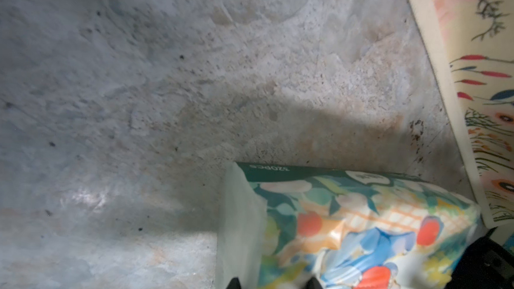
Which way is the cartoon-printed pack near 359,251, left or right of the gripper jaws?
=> Confirmed: right.
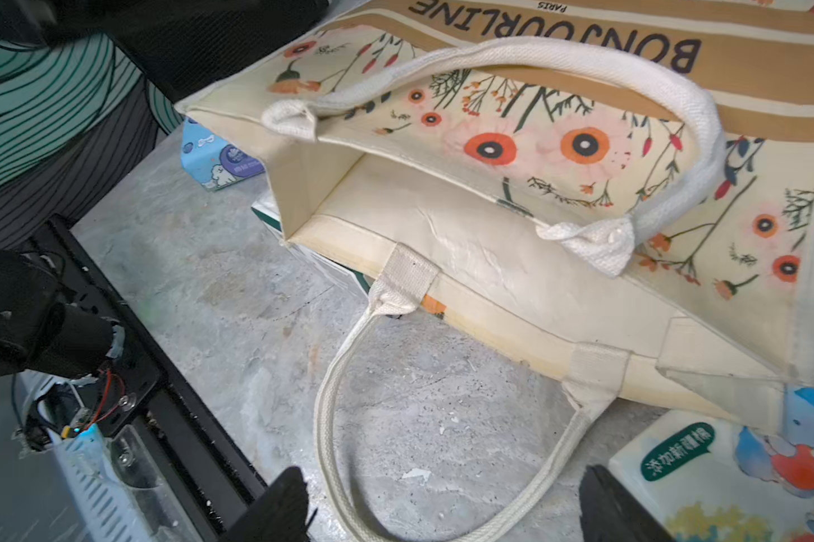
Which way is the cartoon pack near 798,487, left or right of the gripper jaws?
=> Confirmed: right.
